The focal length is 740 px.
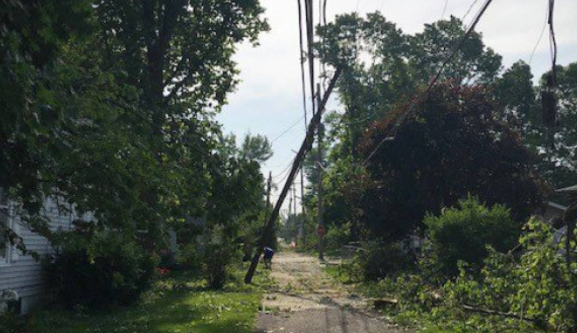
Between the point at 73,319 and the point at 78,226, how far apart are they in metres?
5.09

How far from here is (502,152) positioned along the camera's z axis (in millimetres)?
24306

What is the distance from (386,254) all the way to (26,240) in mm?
12502

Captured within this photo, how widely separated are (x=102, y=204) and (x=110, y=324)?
5353 millimetres

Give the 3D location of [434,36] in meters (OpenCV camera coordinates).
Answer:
(11.21, -9.96, 56.77)

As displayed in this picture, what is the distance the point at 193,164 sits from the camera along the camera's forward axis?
1080cm

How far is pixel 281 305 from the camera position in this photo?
16645mm

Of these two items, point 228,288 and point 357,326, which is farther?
point 228,288

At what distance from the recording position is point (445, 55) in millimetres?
55856

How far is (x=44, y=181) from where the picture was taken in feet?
23.7

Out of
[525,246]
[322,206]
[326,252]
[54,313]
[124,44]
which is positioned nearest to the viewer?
[525,246]

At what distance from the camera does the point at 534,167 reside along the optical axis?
86.3 ft

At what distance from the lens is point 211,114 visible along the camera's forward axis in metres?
28.0

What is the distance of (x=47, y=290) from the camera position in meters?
15.0

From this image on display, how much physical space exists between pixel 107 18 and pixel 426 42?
1436 inches

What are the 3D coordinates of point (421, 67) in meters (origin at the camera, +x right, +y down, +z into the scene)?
(9.86, -7.29, 54.75)

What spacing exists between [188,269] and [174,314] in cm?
1580

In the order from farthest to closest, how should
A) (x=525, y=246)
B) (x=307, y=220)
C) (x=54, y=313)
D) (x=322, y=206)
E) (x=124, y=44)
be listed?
(x=307, y=220), (x=322, y=206), (x=124, y=44), (x=54, y=313), (x=525, y=246)

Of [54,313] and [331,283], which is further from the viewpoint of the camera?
[331,283]

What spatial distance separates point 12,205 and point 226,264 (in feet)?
35.7

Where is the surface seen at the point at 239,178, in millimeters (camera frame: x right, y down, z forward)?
(-713, 170, 10919)

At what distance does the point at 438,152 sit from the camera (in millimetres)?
24854

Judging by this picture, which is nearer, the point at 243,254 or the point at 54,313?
the point at 54,313
